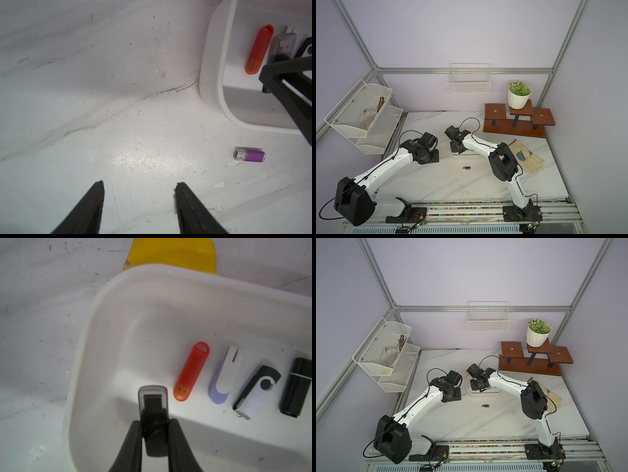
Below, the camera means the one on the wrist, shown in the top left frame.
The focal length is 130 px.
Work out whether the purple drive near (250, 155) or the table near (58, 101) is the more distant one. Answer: the purple drive
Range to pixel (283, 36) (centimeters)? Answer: 20.7cm
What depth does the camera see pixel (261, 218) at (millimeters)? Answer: 271mm
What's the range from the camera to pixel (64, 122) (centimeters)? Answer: 18.0cm
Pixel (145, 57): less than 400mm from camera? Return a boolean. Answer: true
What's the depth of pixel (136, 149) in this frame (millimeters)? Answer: 205mm
